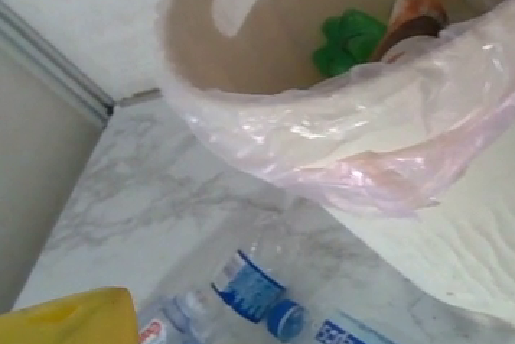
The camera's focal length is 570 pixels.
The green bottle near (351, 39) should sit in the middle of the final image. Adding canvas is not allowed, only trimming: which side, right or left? left
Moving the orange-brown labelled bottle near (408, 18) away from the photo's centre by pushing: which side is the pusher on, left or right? left
